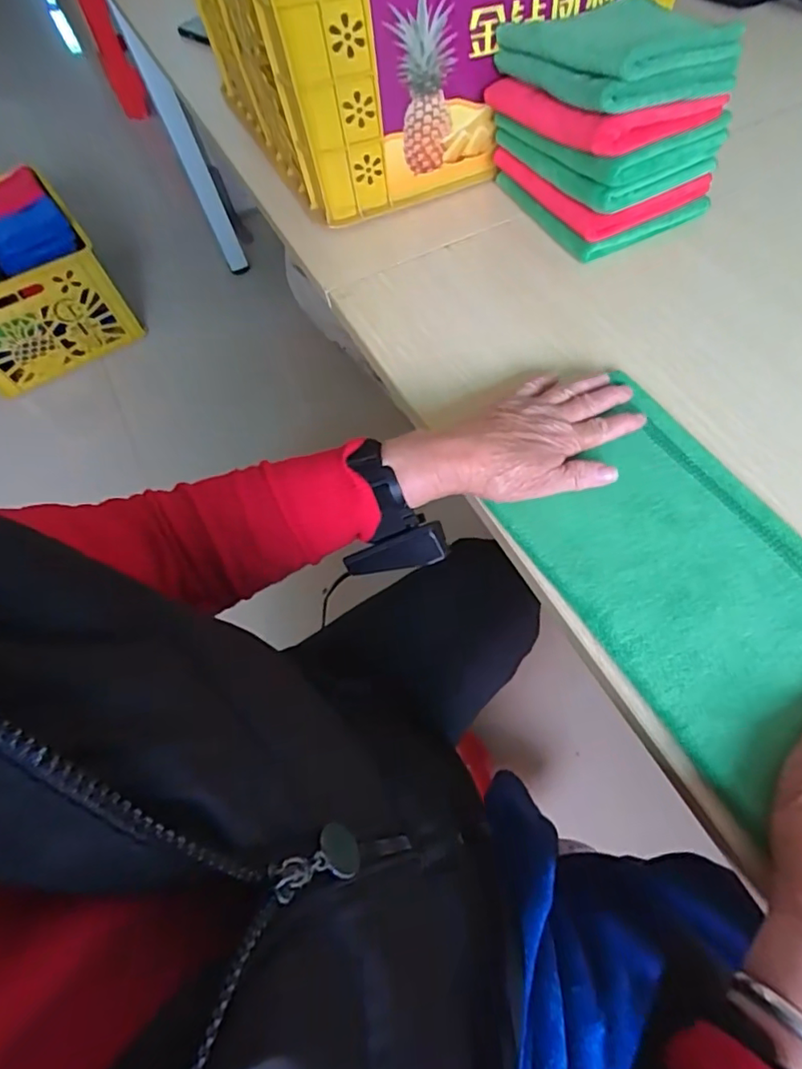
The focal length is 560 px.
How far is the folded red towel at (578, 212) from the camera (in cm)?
59.1
